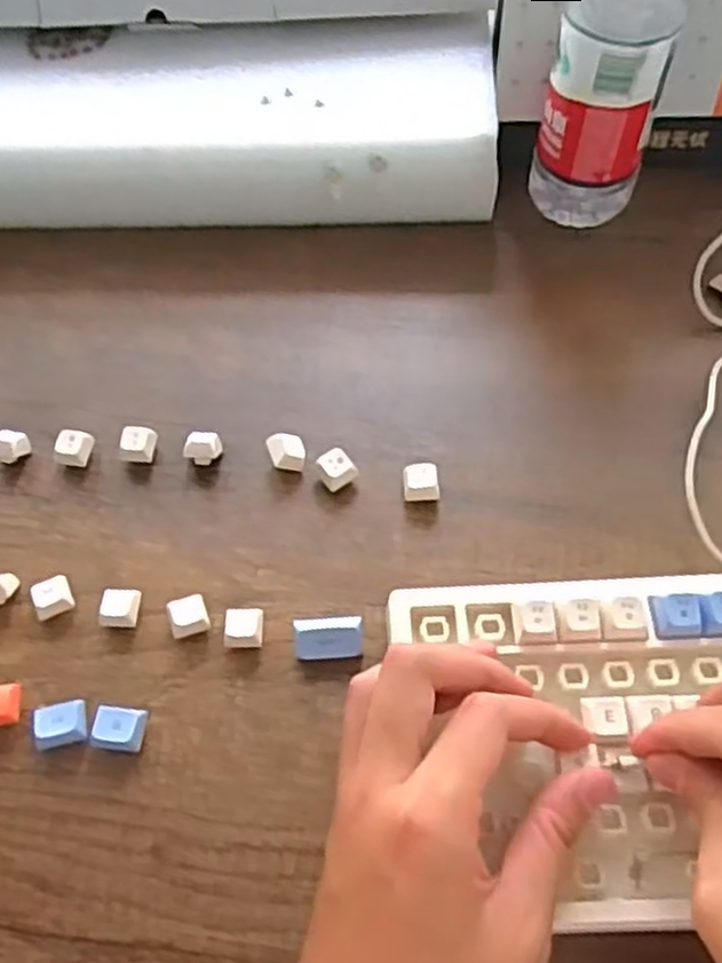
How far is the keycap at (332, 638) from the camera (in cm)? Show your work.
Edge pixels: (294, 641), (363, 637)
Real size ~ 3.2 cm
Apparent size = sqrt((363 - 294)**2 + (641 - 637)**2) = 69 px
Focal length ~ 840 px
Distance from the camera = focal length * real size / apparent size = 840 * 3.2 / 69 = 39.0 cm
